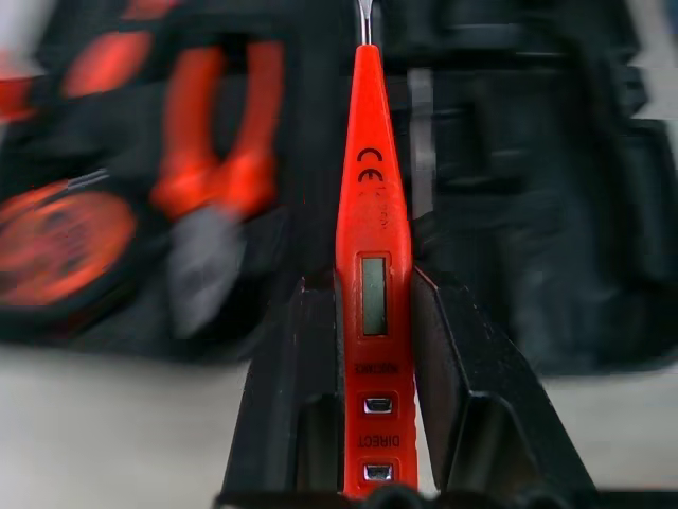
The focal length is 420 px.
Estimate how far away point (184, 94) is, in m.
0.195
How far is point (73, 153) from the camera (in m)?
0.187
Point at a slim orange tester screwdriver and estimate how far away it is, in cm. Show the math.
Pixel: (370, 212)
Edge pixels: (336, 258), (411, 255)
Size in pixels = √((411 - 336)² + (258 - 255)²) = 75 px
Actual size ≈ 1.6 cm
Depth = focal length × actual size / size in pixels = 420 × 1.6 / 75 = 9.0 cm
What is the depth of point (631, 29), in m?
0.191
